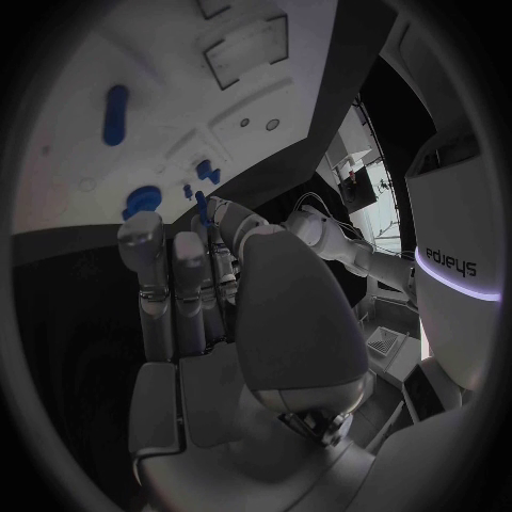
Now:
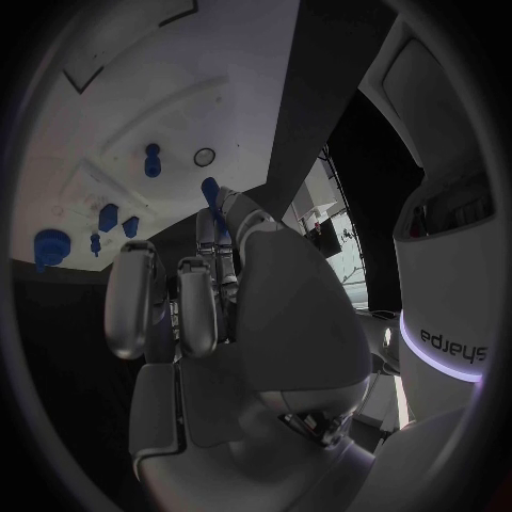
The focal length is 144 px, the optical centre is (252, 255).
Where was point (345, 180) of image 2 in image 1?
[378, 127]
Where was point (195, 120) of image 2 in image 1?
[272, 104]
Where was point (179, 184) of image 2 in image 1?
[253, 142]
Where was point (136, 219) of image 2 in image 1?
[218, 170]
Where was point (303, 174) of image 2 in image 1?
[336, 126]
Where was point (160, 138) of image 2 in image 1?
[250, 115]
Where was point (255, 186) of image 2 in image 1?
[299, 140]
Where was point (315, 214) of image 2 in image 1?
[349, 163]
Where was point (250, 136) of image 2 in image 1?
[300, 108]
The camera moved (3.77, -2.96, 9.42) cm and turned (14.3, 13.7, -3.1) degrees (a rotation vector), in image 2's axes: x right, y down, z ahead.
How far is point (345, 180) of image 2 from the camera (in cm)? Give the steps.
Same point in image 1: (378, 127)
Lens distortion: too large to triangulate
Depth by eye ≈ 106.1 cm
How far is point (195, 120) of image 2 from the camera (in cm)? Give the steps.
Same point in image 1: (272, 104)
Lens distortion: too large to triangulate
Depth by eye ≈ 8.8 cm
